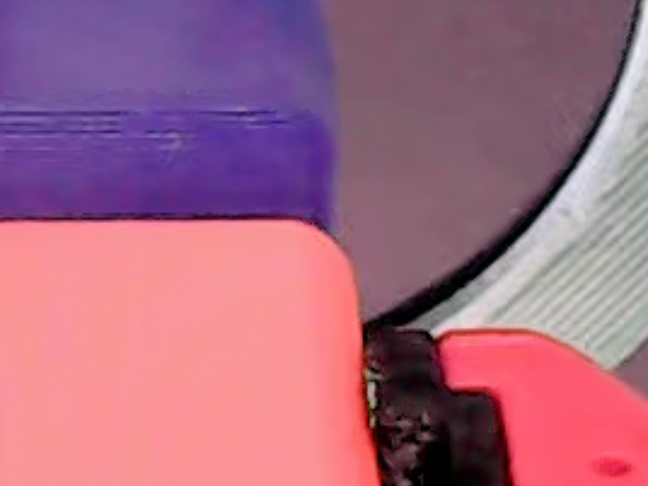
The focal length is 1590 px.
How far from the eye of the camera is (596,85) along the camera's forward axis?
0.105 metres

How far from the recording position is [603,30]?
0.339ft

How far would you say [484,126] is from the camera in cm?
10.6

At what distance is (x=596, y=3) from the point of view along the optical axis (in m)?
0.102

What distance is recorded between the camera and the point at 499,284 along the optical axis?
0.109 meters

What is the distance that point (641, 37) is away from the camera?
0.102 m

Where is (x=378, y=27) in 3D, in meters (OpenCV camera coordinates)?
(0.003, -0.014, 0.103)

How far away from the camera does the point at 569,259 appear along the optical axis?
0.354ft

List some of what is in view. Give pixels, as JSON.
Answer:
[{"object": "blue cube", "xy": [64, 59]}]

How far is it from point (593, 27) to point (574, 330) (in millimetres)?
21

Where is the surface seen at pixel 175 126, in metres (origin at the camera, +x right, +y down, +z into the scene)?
(-0.006, -0.005, 0.069)

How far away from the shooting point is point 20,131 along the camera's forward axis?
0.069 meters
